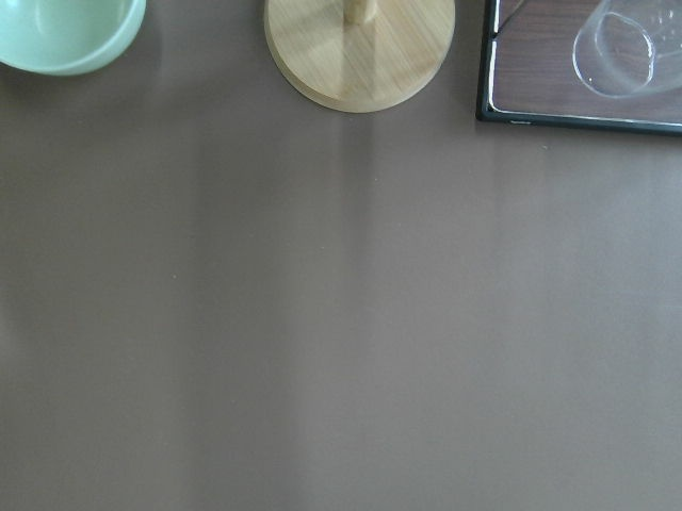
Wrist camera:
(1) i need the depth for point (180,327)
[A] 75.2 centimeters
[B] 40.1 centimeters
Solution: B
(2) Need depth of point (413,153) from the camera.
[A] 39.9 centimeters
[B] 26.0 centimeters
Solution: A
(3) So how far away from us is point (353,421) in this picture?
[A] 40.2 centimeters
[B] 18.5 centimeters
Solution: A
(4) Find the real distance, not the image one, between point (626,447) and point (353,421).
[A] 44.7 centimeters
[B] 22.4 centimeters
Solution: B
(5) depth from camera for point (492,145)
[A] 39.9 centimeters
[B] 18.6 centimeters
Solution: A
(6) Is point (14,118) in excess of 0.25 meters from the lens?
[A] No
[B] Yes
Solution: B
